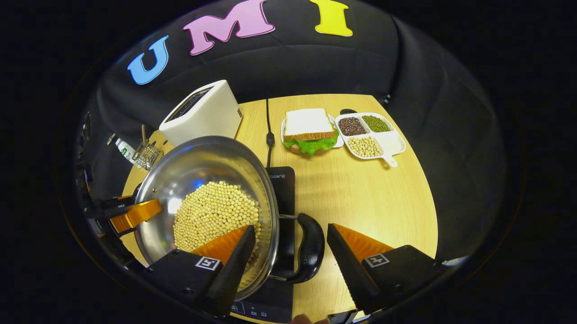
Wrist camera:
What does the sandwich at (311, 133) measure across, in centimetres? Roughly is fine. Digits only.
11
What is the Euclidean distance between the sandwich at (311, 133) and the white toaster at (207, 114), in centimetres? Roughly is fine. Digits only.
22
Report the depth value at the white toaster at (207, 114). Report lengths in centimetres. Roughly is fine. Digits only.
25
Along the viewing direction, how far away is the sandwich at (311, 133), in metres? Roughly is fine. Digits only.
0.27
